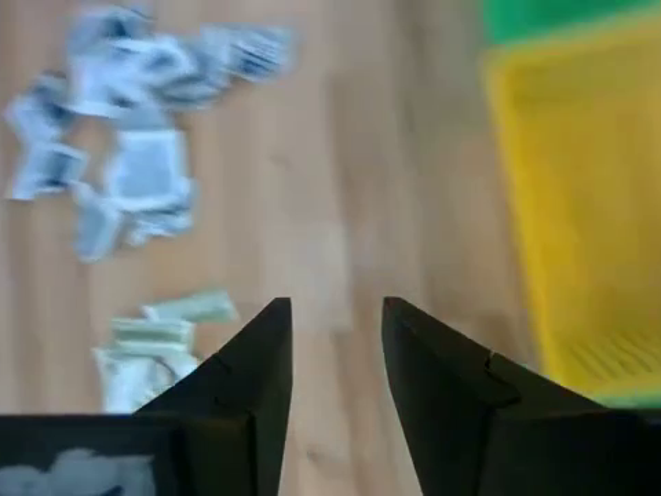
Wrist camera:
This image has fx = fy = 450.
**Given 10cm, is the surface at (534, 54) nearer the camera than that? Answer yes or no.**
no

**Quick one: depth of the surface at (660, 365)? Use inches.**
7.6in

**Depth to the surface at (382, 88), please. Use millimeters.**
267mm

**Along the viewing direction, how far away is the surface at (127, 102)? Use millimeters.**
284mm

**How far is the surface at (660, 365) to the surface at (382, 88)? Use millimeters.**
194mm

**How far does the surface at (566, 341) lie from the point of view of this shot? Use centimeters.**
24.1cm

